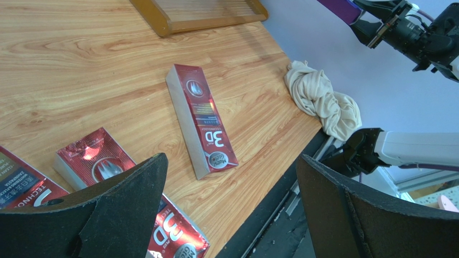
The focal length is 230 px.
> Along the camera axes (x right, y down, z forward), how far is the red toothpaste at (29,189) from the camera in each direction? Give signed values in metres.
(-0.186, 0.053, 0.210)
